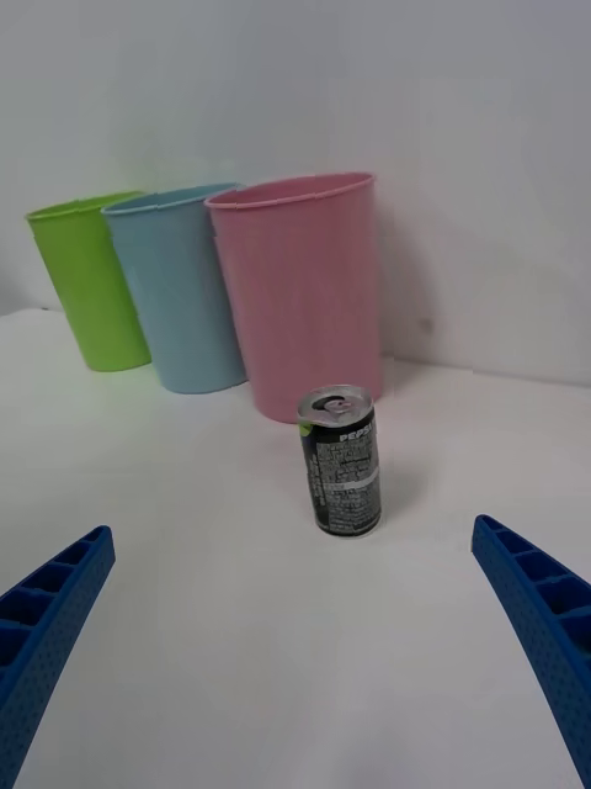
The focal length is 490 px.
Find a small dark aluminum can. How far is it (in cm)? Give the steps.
Position in the image: (341, 462)
Edges: (333, 385), (348, 536)
Size in pixels = sqrt((348 - 333)^2 + (536 - 385)^2) = 152 px
Actual size ≈ 11.1 cm
Distance from the camera = focal length * actual size / size in pixels = 490 * 11.1 / 152 = 35.8 cm
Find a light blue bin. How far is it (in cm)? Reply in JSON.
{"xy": [181, 286], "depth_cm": 53.1}
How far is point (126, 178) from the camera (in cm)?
72.3
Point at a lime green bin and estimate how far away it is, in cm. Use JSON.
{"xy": [90, 294], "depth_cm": 64.0}
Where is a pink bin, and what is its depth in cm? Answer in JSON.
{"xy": [305, 289], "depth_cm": 43.0}
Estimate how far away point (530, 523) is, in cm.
34.6
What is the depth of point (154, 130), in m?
0.648
